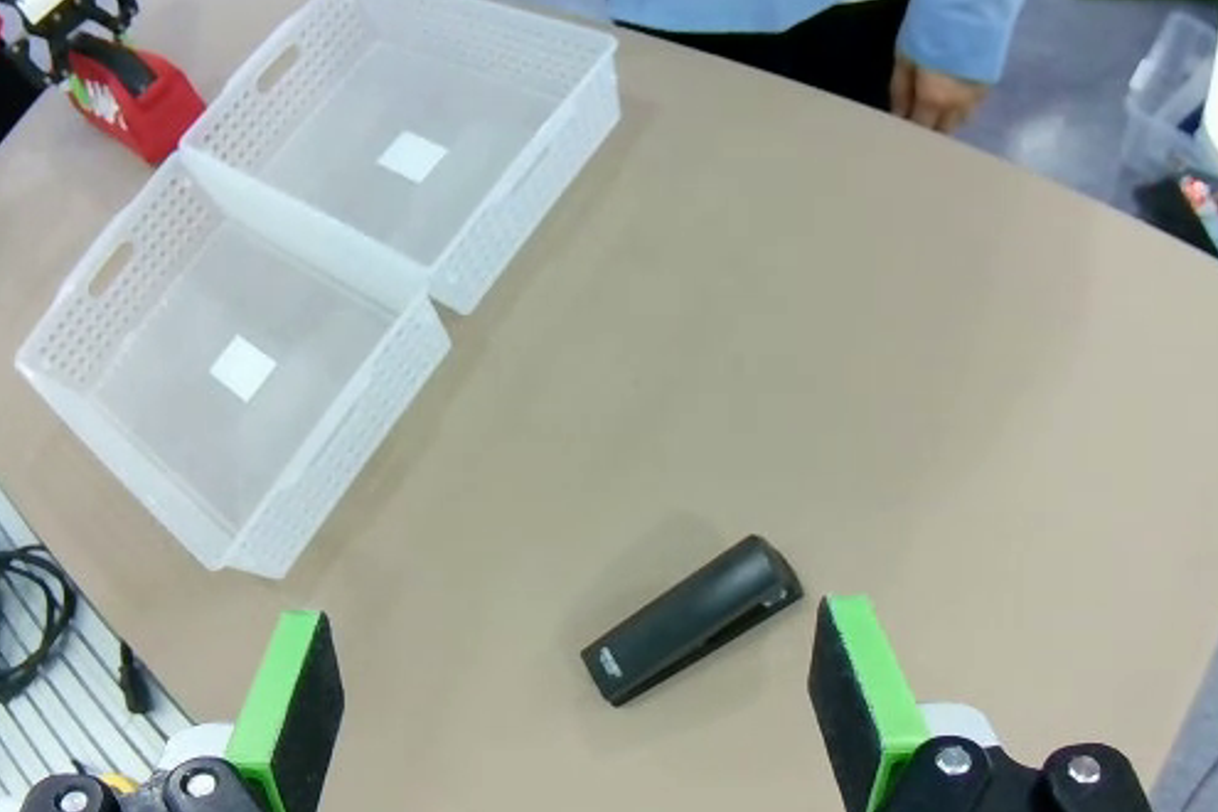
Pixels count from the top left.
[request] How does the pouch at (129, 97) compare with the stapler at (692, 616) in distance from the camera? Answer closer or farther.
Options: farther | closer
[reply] farther
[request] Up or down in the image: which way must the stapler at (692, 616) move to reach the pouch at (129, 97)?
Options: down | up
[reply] up
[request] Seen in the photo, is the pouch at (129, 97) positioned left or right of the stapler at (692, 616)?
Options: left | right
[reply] left
